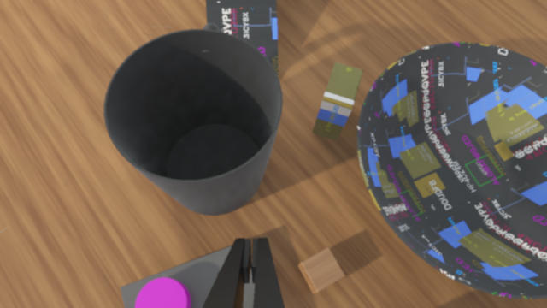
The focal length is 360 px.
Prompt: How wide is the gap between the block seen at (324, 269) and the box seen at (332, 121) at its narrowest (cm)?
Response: Roughly 9.1 centimetres

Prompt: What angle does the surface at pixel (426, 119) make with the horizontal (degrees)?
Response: Roughly 45°

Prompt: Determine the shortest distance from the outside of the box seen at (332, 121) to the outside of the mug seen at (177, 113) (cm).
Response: Roughly 4.2 centimetres

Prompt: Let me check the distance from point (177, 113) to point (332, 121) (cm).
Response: Roughly 11.6 centimetres

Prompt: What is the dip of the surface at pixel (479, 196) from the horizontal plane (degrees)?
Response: Roughly 0°

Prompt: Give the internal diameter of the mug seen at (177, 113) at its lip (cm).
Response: Roughly 9.1 centimetres

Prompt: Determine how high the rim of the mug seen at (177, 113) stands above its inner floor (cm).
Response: Roughly 10.1 centimetres

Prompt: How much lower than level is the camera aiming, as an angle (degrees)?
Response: Roughly 67°

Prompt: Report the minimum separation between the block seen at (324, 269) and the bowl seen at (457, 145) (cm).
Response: Roughly 4.5 centimetres

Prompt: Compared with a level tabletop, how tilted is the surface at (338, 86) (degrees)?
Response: Roughly 0°

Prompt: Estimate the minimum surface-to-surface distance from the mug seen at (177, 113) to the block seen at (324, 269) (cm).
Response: Roughly 5.7 centimetres

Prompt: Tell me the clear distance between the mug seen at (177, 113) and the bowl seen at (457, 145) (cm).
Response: Roughly 5.5 centimetres

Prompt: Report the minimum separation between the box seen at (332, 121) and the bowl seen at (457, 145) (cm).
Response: Roughly 0.8 centimetres

